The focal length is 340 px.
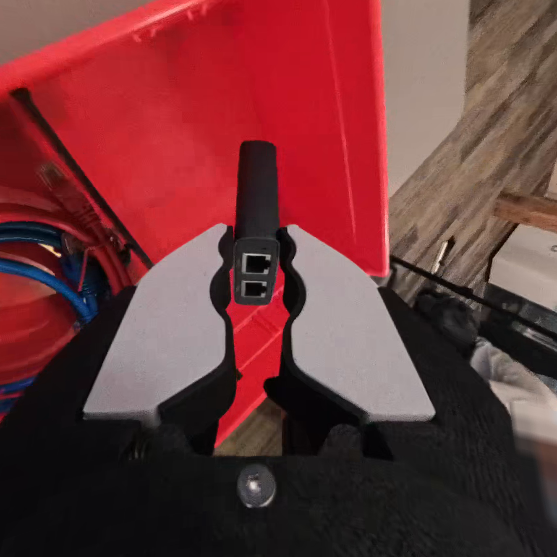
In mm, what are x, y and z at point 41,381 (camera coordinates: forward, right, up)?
(68, -49, -20)

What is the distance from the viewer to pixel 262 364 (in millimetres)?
246

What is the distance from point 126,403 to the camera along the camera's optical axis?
6.6 centimetres

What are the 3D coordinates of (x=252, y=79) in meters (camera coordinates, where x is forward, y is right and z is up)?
(0.218, -0.019, 0.137)

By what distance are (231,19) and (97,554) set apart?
9.68 inches

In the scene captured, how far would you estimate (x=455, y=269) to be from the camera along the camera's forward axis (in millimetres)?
3237

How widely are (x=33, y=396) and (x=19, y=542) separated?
0.089ft

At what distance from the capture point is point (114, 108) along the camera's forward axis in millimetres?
177

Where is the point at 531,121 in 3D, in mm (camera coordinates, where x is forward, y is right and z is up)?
(2781, 2040, 1311)

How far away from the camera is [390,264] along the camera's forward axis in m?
2.117

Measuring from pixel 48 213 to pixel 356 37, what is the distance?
174 millimetres

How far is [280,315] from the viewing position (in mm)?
267

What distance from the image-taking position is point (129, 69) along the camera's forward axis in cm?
17.3

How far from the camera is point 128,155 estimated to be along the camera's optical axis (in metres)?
0.194

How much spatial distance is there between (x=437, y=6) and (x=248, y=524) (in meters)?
0.438

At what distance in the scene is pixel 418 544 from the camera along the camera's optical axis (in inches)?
1.92

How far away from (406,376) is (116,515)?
0.057 m
